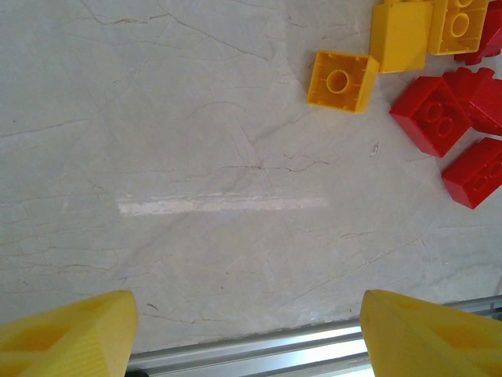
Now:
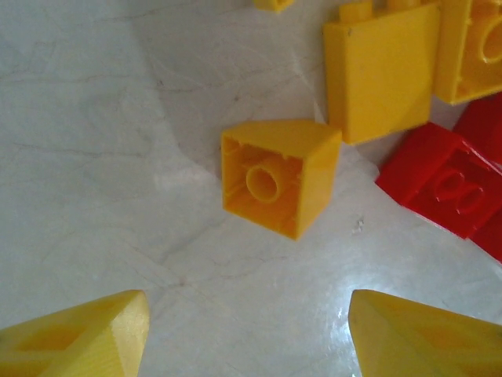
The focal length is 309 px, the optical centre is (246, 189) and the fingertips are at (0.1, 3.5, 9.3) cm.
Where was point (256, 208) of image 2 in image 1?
[330, 98]
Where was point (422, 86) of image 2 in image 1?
[422, 45]
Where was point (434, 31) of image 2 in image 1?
[430, 15]
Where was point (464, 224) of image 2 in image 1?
[442, 145]
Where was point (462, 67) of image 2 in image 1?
[443, 34]
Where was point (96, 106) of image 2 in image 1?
[254, 22]
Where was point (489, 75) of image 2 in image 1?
[455, 44]
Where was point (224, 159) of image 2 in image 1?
[316, 67]
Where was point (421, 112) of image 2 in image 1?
[421, 62]
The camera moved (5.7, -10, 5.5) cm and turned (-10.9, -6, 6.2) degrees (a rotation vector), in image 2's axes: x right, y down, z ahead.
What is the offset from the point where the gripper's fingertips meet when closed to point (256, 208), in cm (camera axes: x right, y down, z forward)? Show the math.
In image 1: (330, 98)
Lens distortion: small
With the camera's turn undone = (330, 98) rotated by (10.9, 6, -6.2) degrees = (360, 13)
Disparity in y = 13 - 208 = -195 px
Pixels from centre = 13 - 189 = -176 px
Depth = (focal length × move down - pixels from centre × move ahead) / disparity = (309 × (-10) - (-176) × 5.5) / (-195) = (-3090 - (-968)) / (-195) = -2122 / (-195) = 10.9 cm
Right of the camera = (x - centre x) × depth / focal length = (256 - 246) × 10.9 / 309 = 0.4 cm
Down from the camera = (y - centre y) × depth / focal length = (208 - 189) × 10.9 / 309 = 0.7 cm
From the fingertips = (right, down, depth) - fingertips = (0.4, 0.7, 10.9) - (0.1, 3.5, 9.3) = (0.3, -2.8, 1.6) cm
Between the fingers? no
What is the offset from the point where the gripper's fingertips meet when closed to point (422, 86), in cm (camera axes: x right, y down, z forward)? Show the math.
In image 1: (422, 45)
Lens distortion: small
With the camera's turn undone = (422, 45) rotated by (10.9, 6, -6.2) degrees = (471, -74)
Disparity in y = -74 - 86 = -160 px
Pixels from centre = -74 - 189 = -263 px
Depth = (focal length × move down - pixels from centre × move ahead) / disparity = (309 × (-10) - (-263) × 5.5) / (-160) = (-3090 - (-1446.5)) / (-160) = -1643.5 / (-160) = 10.3 cm
Right of the camera = (x - centre x) × depth / focal length = (422 - 246) × 10.3 / 309 = 5.9 cm
Down from the camera = (y - centre y) × depth / focal length = (86 - 189) × 10.3 / 309 = -3.4 cm
From the fingertips = (right, down, depth) - fingertips = (5.9, -3.4, 10.3) - (0.1, 3.5, 9.3) = (5.8, -6.9, 1.0) cm
Between the fingers? no
